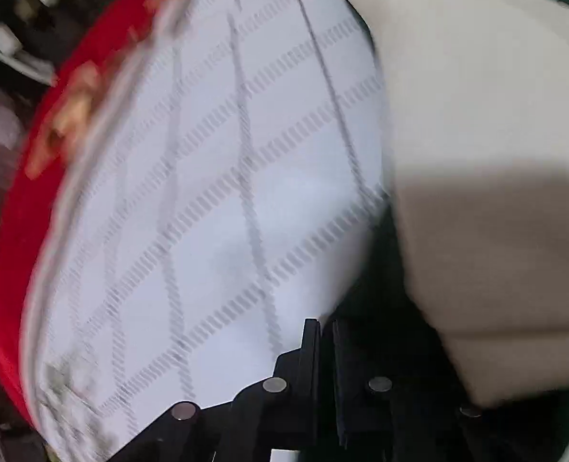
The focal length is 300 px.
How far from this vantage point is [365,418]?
59 mm

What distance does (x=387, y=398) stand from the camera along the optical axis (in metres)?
0.06

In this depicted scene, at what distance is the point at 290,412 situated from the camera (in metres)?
0.07

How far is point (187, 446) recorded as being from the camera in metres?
0.05

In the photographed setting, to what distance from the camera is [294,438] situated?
0.06 m

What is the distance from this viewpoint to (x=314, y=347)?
9.2 cm

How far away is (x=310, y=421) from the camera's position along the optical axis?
0.207 ft

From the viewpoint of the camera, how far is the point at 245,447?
0.172 feet

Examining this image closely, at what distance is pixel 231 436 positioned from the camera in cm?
5.6
